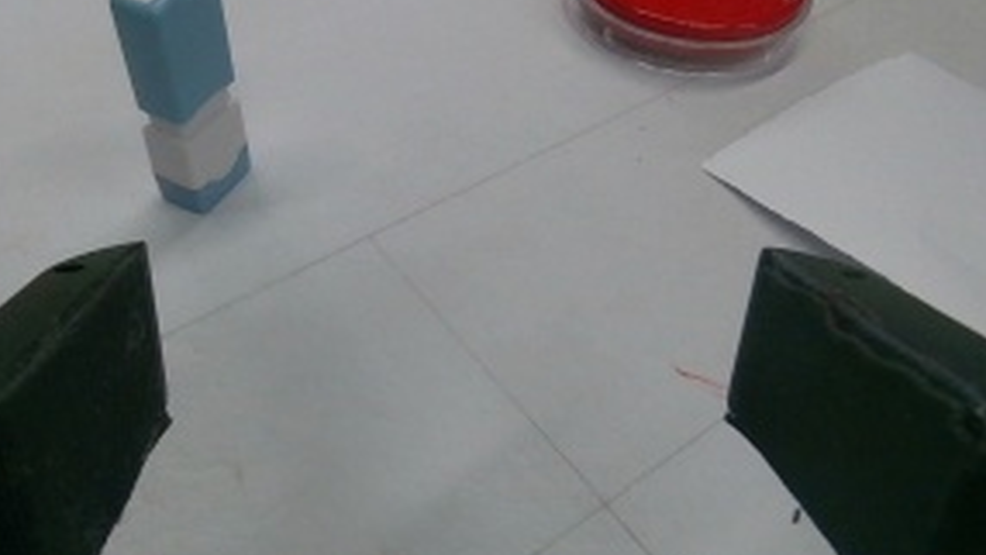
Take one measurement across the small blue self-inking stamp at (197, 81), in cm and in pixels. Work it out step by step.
Physical size ~ 2.4 cm
Opposite edges: (136, 93), (234, 74)
Size in pixels = sqrt((234 - 136)**2 + (93 - 74)**2) = 100 px
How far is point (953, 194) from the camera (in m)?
0.207
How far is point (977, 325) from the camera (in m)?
0.177
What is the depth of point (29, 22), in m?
0.251
